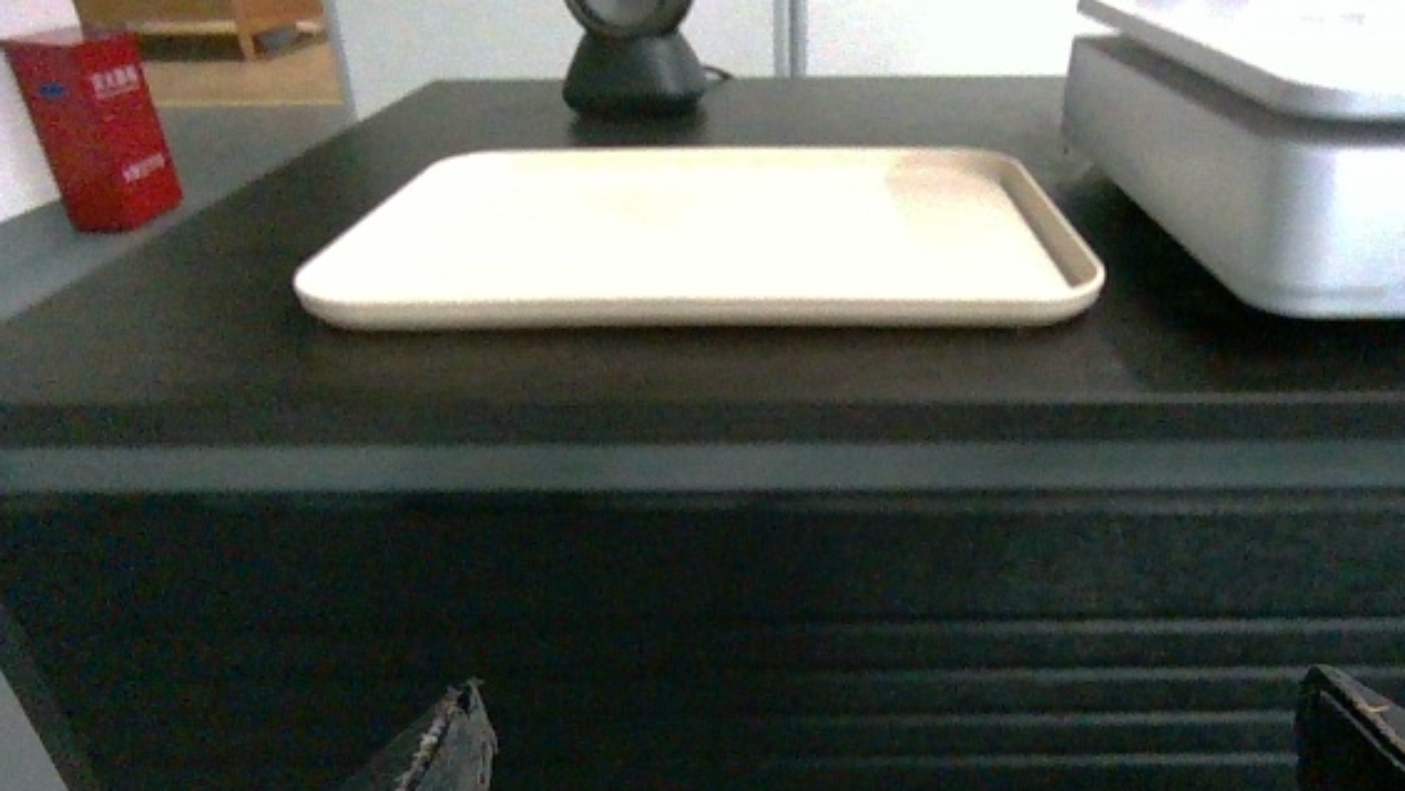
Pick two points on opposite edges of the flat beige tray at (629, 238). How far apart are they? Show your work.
Physical span ≈ 30.6 cm
Edges: (334, 240), (1080, 236)
Apparent span = √((1080 - 334)² + (240 - 236)²) = 746 px
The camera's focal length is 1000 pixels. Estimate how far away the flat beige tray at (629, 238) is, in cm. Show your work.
Distance = focal length × physical span / apparent span = 1000 × 30.6 / 746 = 41.0 cm
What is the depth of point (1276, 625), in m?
0.34
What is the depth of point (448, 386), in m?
0.32
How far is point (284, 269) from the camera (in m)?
0.42
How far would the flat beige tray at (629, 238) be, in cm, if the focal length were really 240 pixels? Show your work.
Distance = focal length × physical span / apparent span = 240 × 30.6 / 746 = 9.8 cm
